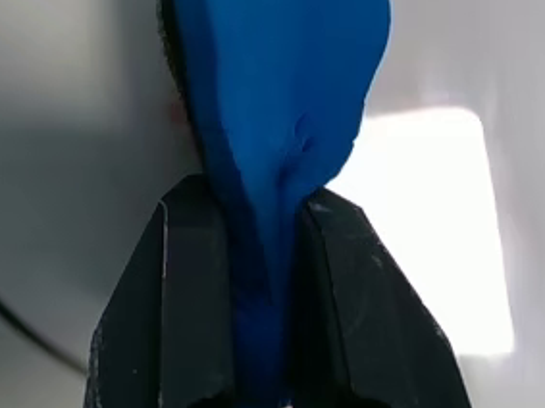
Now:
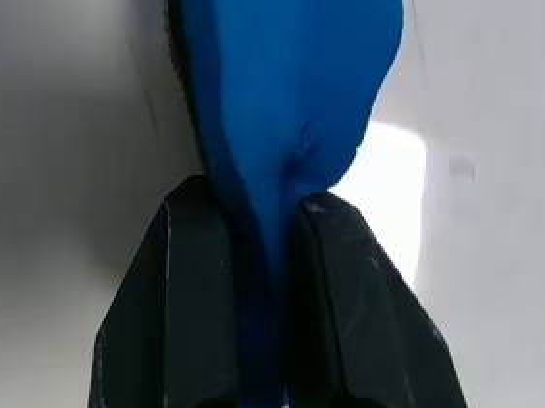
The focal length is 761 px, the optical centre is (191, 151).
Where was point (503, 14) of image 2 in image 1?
hidden
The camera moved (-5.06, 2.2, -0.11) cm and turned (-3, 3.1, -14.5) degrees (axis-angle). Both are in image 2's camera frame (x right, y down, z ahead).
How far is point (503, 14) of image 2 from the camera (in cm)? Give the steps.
Match in image 1: hidden, so can't triangulate
Estimated depth ≈ 14.0 cm
